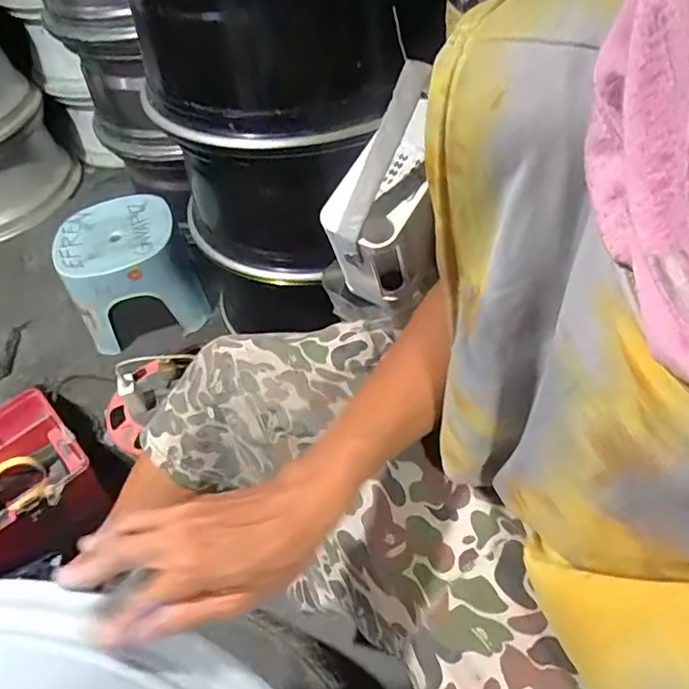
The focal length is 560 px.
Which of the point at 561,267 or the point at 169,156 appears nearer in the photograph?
the point at 561,267

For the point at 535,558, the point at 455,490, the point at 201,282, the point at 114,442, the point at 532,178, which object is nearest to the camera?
the point at 532,178

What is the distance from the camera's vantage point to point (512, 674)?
37.8 cm

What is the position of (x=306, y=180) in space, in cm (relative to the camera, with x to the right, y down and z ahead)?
(-5.0, -21.7, 74.6)

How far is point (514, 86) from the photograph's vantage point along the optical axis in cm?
23.2

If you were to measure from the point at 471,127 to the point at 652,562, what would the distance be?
22.5 centimetres

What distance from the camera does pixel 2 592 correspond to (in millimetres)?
407

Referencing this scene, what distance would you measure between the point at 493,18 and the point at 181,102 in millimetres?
605

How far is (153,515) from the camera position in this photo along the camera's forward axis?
0.398 meters

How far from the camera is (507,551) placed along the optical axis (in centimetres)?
43.1

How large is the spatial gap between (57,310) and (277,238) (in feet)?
2.475

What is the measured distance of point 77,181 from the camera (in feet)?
5.484

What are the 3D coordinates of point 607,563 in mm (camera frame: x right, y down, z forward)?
(144, 120, 309)

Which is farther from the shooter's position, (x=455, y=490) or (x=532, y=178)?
(x=455, y=490)

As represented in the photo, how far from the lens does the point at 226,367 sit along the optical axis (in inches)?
22.89

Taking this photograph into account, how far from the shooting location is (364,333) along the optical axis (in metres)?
0.602

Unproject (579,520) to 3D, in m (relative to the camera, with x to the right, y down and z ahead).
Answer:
(0.127, 0.095, 0.304)

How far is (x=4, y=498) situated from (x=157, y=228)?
552 mm

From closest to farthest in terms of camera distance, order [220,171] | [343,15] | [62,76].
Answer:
[343,15] < [220,171] < [62,76]

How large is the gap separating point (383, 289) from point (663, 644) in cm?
52.1

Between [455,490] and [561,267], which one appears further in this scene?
[455,490]

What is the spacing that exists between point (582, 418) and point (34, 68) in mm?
1746

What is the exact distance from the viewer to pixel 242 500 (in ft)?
1.266
